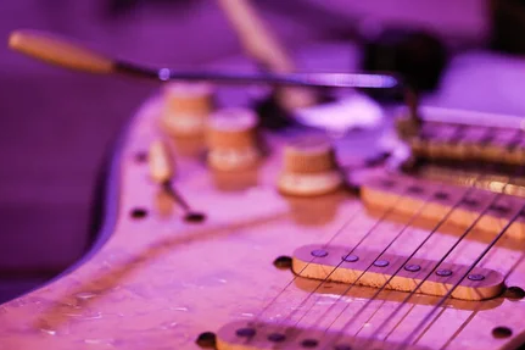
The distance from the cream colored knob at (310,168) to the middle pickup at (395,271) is 8.6 cm.
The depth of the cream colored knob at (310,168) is 53.3 cm.
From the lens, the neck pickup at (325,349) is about 41.8 cm away.
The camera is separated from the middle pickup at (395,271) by 45.9 cm.
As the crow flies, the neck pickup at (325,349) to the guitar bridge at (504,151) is 16.0 cm.
